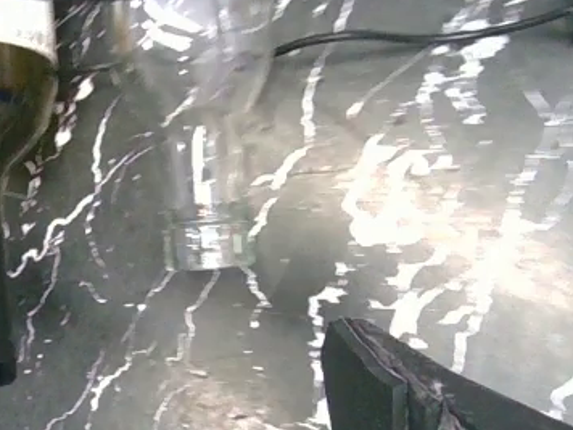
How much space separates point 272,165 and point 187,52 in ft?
0.220

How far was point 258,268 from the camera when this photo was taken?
0.935ft

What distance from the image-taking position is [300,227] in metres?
0.285

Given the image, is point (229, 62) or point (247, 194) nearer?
point (229, 62)

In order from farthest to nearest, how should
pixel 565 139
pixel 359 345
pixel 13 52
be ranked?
pixel 565 139, pixel 13 52, pixel 359 345

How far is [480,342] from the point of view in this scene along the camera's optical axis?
28.0cm

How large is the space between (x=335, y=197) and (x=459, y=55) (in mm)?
71

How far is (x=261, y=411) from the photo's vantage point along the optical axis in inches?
11.15

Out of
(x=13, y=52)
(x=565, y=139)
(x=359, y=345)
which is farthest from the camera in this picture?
(x=565, y=139)

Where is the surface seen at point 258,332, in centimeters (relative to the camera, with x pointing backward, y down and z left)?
(-28.4, 4.8, 1.2)

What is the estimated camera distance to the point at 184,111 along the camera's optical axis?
0.249 meters

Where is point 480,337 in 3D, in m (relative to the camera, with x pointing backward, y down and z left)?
(-0.280, 0.047, -0.073)

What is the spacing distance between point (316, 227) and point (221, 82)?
0.243 feet

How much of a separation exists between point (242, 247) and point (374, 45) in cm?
9.7

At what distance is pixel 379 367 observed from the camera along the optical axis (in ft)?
0.377

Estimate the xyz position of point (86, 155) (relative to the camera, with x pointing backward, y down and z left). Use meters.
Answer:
(-0.290, -0.026, 0.086)

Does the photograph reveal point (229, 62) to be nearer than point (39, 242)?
Yes

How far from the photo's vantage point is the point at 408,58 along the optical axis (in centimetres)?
28.4

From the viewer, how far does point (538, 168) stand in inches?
11.06

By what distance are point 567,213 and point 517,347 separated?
0.053 m

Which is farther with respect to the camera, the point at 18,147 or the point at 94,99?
the point at 94,99

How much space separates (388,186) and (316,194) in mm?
28

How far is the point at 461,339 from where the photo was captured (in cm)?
28.0
